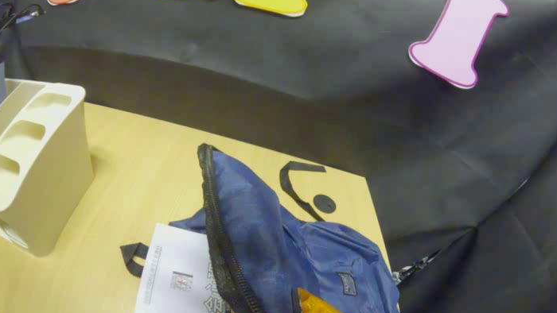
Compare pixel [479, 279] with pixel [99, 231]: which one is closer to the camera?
Pixel [99, 231]

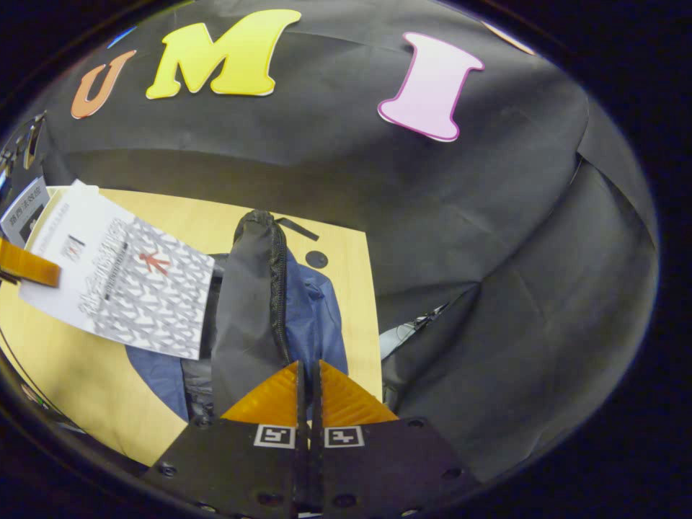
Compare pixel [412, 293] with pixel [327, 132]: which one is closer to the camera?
Pixel [327, 132]

